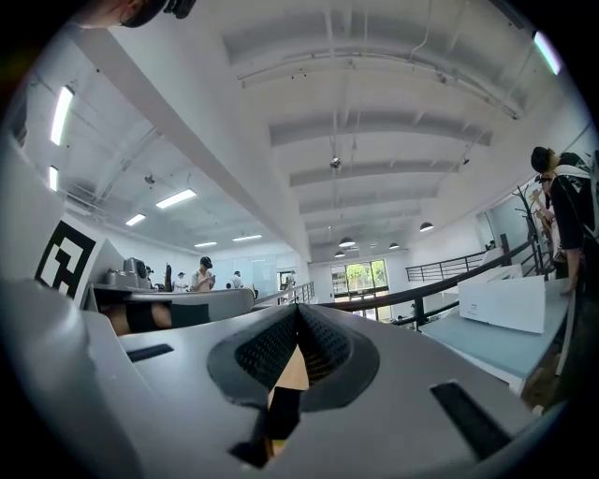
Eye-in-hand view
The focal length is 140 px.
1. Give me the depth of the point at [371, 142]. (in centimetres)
268.9
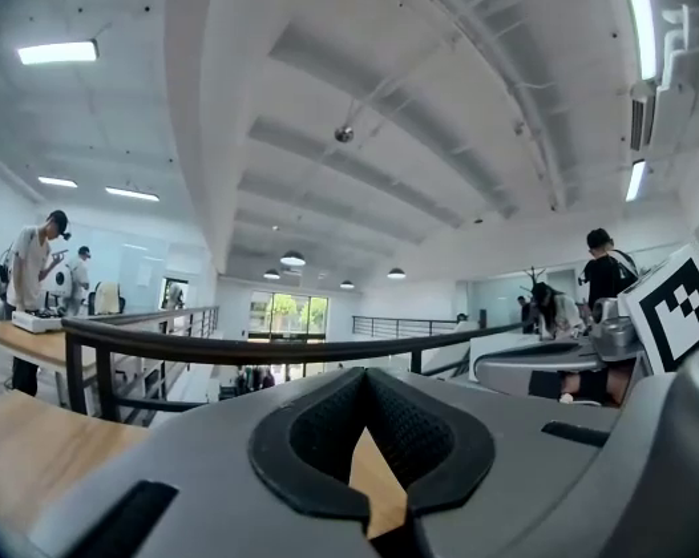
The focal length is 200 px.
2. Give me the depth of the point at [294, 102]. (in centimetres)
225.4
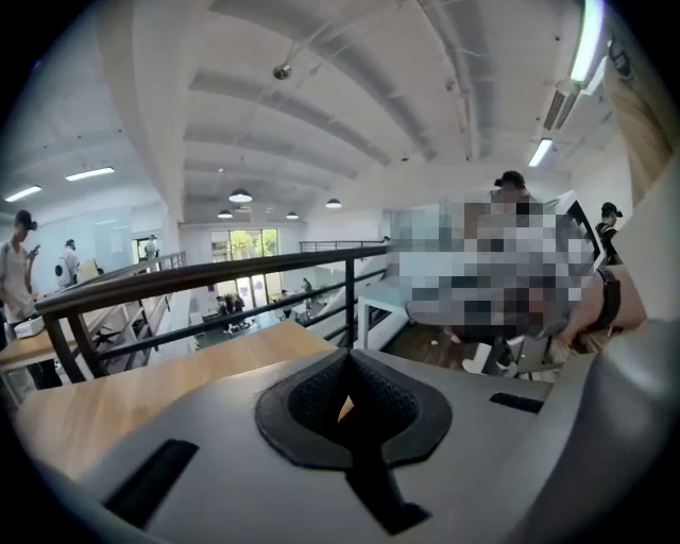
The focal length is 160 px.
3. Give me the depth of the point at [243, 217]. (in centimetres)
628.3
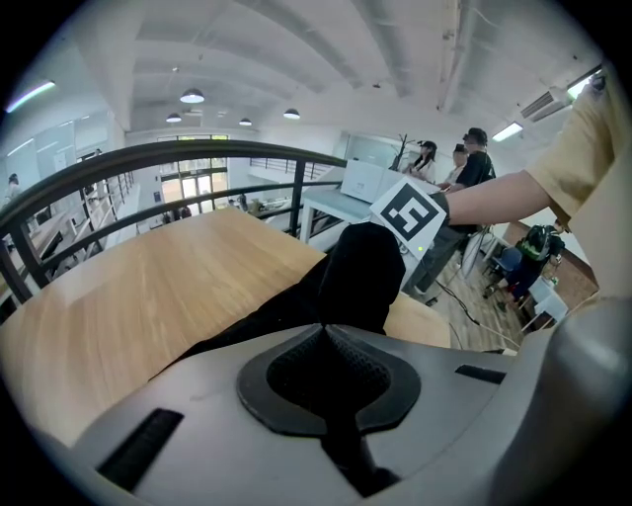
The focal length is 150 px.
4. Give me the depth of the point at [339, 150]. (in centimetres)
515.6
